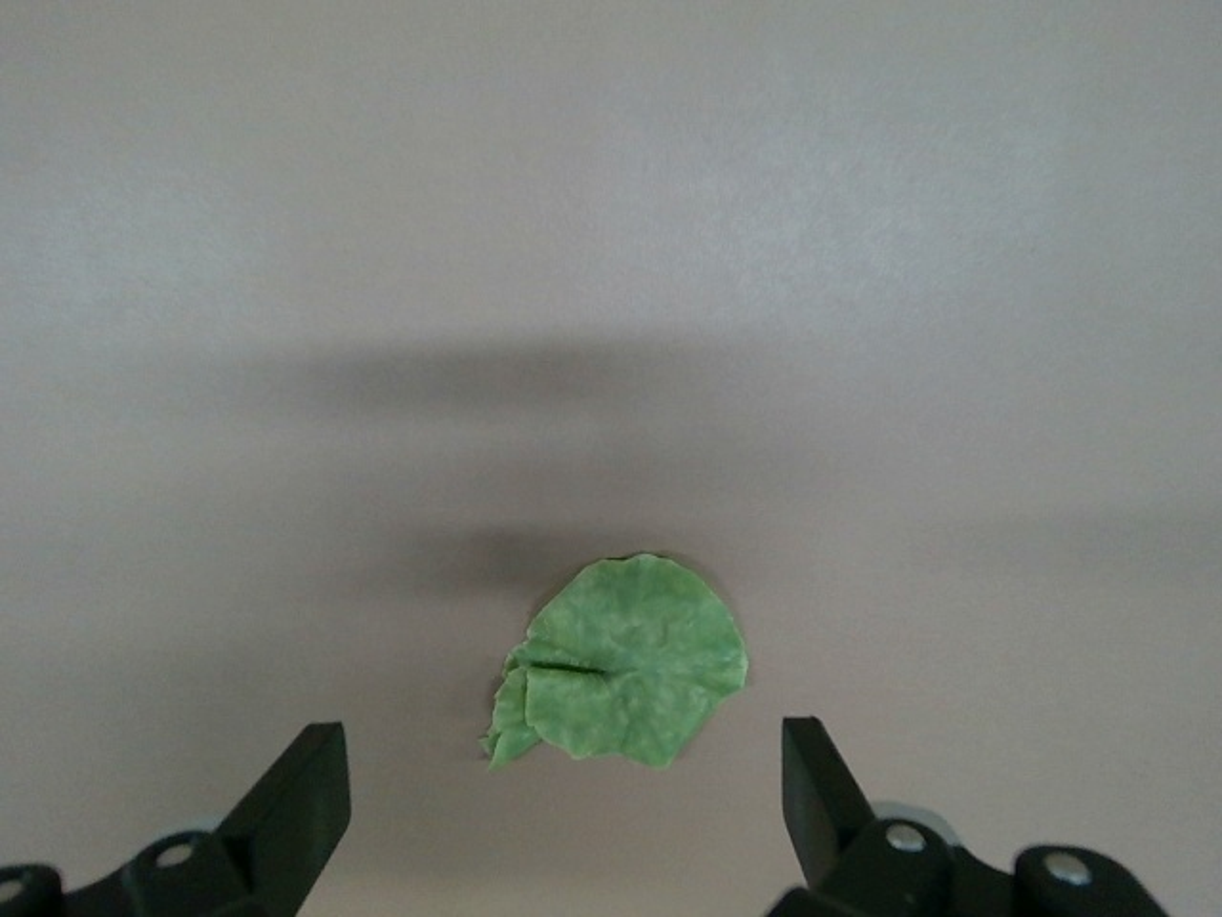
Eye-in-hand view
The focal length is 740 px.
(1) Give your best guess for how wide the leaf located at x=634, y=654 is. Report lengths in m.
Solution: around 0.112m
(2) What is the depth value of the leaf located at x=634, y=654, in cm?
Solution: around 37.0cm
